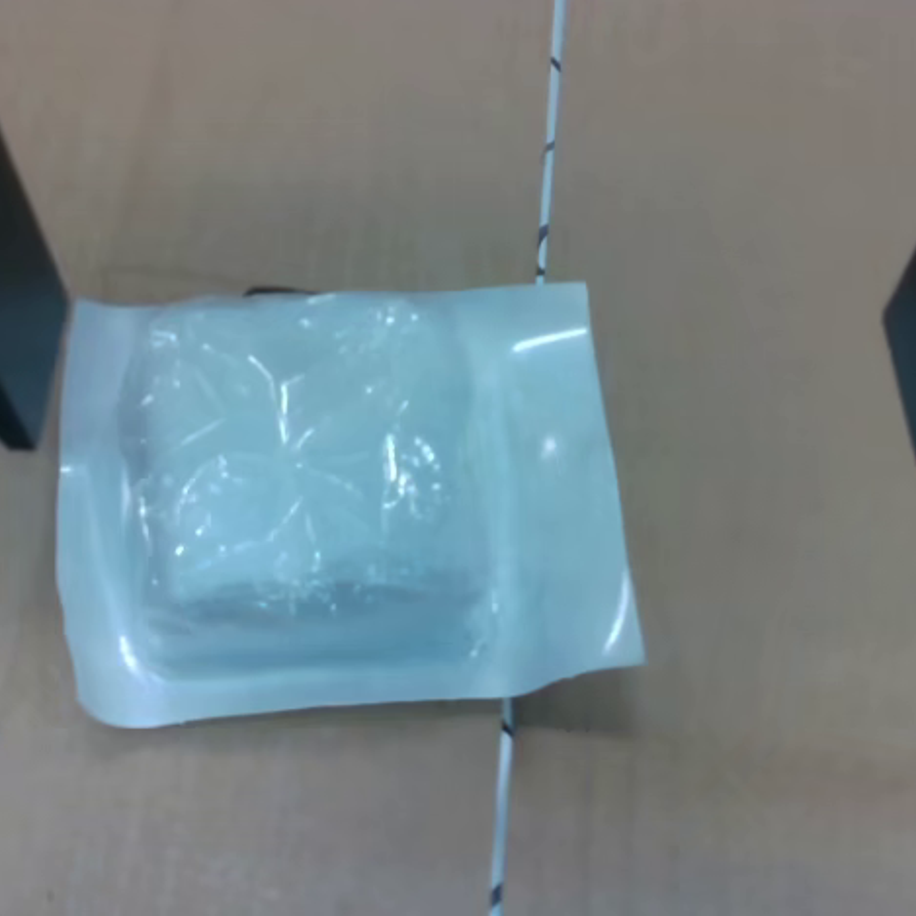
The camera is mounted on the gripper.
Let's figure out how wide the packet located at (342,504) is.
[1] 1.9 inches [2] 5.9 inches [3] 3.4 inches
[3] 3.4 inches
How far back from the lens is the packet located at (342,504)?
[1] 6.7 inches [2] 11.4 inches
[1] 6.7 inches
